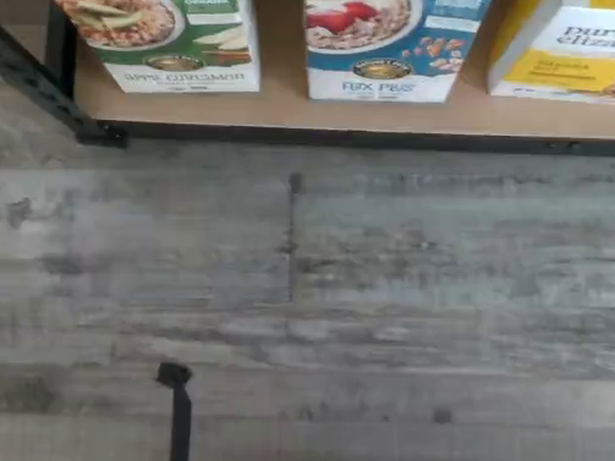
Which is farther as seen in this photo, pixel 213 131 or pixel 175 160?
pixel 175 160

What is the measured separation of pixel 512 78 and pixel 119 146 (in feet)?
1.289

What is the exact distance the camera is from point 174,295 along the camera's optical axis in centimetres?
75.4

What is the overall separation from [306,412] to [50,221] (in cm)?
32.7

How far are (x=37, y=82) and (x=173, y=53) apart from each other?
10.6 centimetres

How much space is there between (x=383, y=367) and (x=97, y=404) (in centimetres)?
29.1

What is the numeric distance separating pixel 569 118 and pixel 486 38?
107 mm

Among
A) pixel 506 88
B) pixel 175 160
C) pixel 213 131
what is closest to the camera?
pixel 506 88

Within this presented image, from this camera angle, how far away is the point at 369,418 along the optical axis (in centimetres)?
73.4

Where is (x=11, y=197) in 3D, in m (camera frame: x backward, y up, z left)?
(-0.771, 0.034, 0.305)

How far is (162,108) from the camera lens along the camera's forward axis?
69.3 cm

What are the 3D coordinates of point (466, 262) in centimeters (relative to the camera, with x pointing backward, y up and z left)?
(-74.9, -3.2, -16.2)

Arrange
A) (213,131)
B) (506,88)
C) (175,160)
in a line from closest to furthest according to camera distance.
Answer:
(506,88)
(213,131)
(175,160)

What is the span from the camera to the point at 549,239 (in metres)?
0.750

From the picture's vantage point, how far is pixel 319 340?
74.3cm

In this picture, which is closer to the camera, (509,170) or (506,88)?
(506,88)

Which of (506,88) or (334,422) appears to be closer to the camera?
(506,88)

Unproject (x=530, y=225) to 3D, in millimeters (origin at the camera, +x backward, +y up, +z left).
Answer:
(-752, 5, -228)

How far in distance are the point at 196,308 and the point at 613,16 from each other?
0.463m

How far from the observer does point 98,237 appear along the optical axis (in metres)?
0.763

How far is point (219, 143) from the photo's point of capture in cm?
77.1

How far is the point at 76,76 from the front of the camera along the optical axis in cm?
69.8

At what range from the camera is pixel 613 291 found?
2.435 ft
